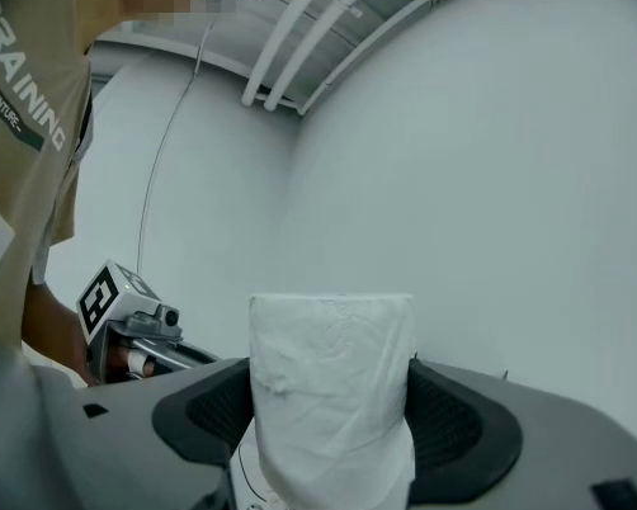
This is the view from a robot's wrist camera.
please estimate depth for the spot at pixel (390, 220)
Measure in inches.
The depth is 18.9 in.

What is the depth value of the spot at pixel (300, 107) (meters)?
I'd say 1.259 m.

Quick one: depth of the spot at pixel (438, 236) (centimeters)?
35.6 cm.

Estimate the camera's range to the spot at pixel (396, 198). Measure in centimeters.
Roughly 47.6 cm from the viewpoint.

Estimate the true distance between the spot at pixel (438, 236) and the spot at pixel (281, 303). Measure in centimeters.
Close to 39.1 cm.

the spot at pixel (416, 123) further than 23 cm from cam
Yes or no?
yes

